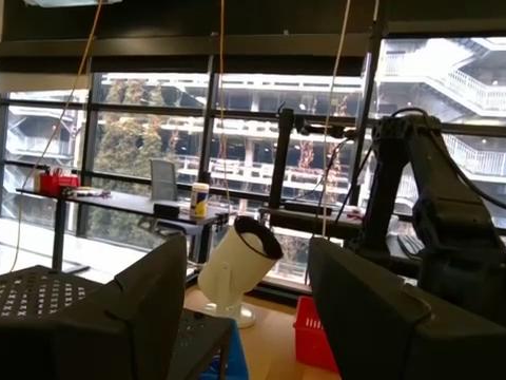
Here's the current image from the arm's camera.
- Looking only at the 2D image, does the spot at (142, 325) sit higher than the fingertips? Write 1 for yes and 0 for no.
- 0
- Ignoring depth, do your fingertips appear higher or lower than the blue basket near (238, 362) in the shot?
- higher
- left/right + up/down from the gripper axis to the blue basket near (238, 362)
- 0.7 in right, 11.0 in down
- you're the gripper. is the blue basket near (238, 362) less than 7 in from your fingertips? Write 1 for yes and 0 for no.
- 0
